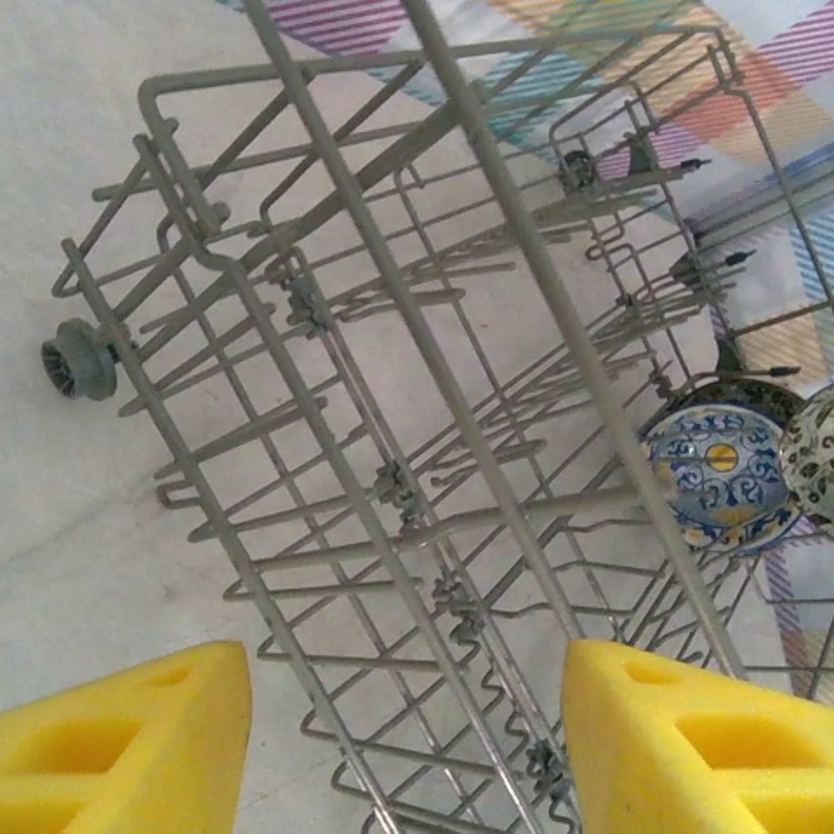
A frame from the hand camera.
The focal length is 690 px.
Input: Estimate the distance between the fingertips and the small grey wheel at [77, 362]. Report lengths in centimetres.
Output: 23.1 centimetres
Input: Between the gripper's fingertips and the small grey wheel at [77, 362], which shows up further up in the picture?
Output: the small grey wheel at [77, 362]
